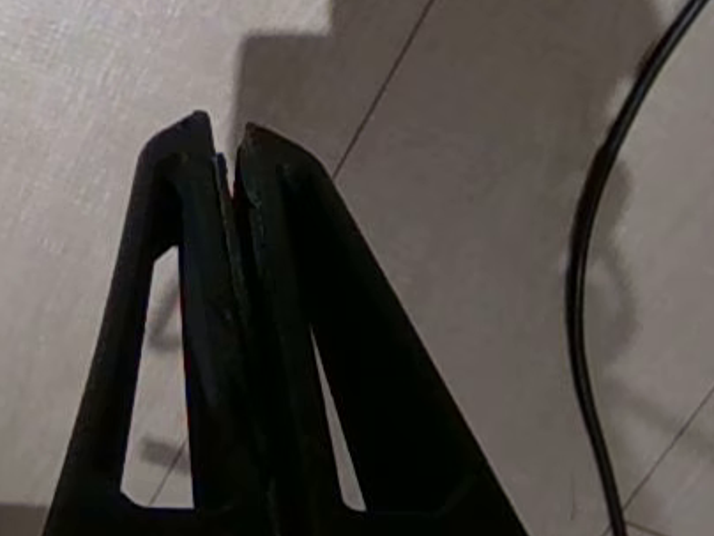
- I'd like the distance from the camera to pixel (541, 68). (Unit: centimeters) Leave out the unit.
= 46.0
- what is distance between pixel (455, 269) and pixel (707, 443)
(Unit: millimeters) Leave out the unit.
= 154
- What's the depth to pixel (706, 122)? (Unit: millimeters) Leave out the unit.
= 484
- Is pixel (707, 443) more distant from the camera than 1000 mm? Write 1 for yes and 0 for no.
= 0
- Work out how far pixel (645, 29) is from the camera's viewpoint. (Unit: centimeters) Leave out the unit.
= 46.0
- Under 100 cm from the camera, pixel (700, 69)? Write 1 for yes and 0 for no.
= 1
